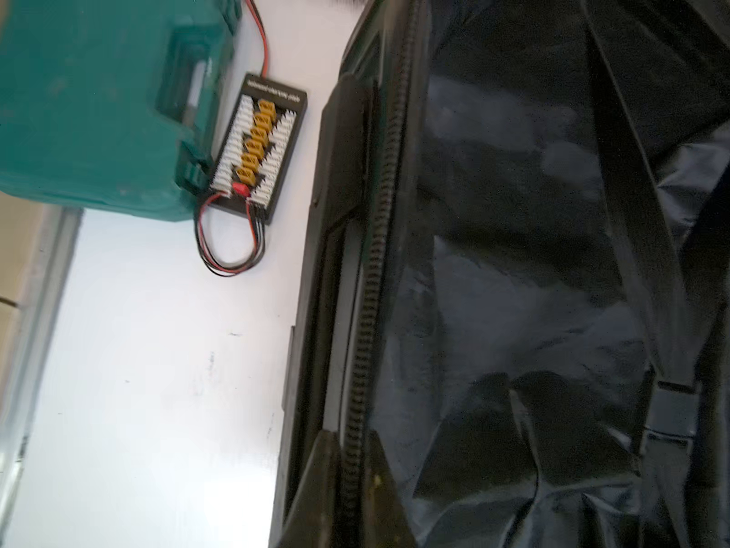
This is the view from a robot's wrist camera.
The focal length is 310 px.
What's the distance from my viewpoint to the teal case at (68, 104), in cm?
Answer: About 24.5 centimeters
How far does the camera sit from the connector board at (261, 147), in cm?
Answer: About 30.1 centimeters
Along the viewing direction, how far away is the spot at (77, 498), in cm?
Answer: About 26.0 centimeters
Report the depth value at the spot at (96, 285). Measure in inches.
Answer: About 11.1 inches
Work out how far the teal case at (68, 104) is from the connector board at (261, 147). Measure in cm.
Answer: About 15.9 centimeters
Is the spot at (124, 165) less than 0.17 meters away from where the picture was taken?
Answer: No
